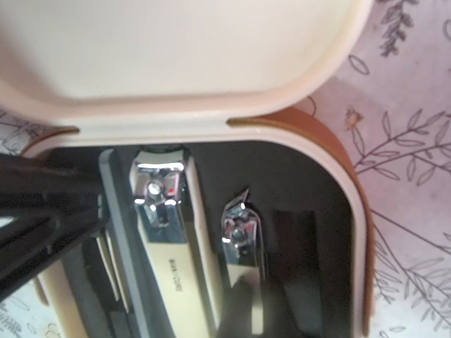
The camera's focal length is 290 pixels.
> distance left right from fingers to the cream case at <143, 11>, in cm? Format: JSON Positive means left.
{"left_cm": 2.8}
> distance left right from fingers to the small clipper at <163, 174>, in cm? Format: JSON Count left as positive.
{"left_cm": 2.7}
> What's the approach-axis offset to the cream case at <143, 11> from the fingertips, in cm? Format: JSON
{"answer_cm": 1.2}
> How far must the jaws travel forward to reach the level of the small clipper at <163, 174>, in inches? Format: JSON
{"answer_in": 0.3}
